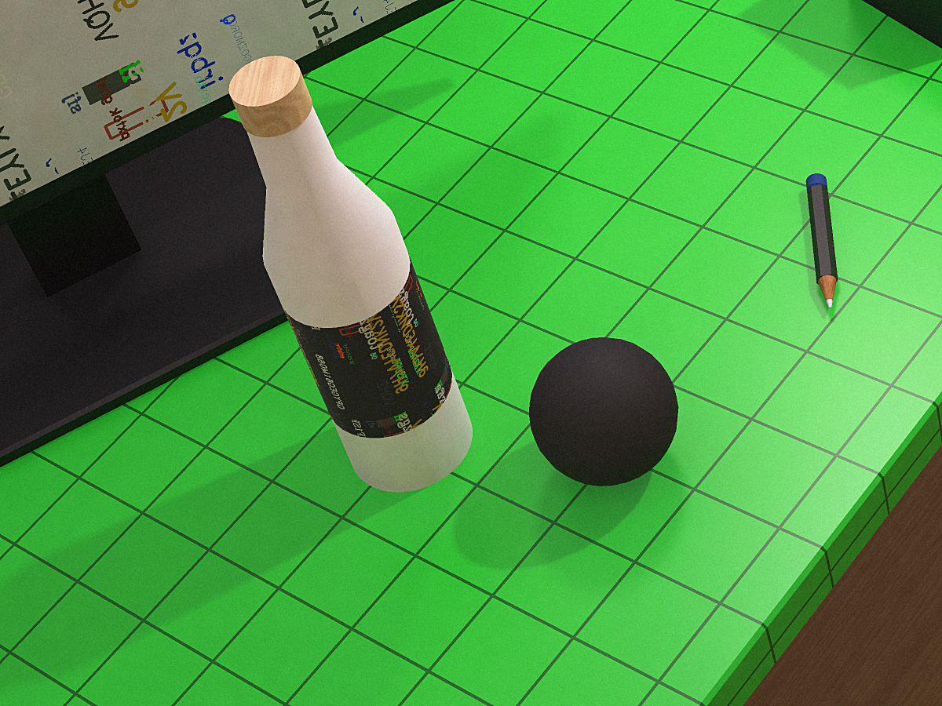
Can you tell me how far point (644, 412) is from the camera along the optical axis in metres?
1.012

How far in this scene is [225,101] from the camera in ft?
3.864

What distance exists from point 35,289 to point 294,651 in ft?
0.964

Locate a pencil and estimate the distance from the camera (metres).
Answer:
[822,235], 1.115 metres

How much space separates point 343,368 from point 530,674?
15.6 cm

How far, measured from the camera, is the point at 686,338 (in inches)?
43.49

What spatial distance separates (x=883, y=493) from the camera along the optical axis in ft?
3.381

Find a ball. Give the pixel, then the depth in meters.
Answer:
[604,411], 1.008 meters

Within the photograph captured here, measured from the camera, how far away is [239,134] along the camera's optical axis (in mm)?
1270

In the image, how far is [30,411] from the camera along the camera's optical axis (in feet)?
3.820

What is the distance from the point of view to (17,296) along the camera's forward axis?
4.017 feet

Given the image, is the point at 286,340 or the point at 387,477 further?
the point at 286,340

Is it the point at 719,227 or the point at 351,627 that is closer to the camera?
the point at 351,627

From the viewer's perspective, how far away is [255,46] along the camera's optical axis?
116.4 cm

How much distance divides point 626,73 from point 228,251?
23.3cm

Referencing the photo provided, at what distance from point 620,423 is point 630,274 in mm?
150

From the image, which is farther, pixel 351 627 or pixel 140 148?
pixel 140 148

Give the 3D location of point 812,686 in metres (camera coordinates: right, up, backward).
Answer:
(0.290, -0.283, -1.975)

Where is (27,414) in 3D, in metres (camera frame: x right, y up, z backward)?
(-0.222, -0.031, -1.163)
